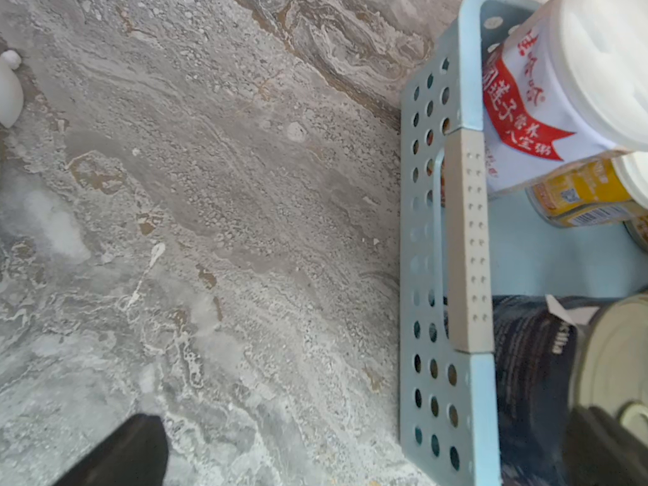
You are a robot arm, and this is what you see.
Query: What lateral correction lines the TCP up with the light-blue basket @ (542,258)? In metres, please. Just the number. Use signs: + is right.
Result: 0.113
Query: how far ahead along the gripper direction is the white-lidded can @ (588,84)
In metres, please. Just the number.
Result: 0.076
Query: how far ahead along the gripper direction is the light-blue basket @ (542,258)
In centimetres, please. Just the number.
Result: 16.0
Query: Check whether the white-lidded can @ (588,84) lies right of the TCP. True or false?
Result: True
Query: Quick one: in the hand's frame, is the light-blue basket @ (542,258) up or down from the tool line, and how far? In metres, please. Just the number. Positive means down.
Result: 0.077
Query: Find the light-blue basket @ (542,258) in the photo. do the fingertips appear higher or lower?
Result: Lower
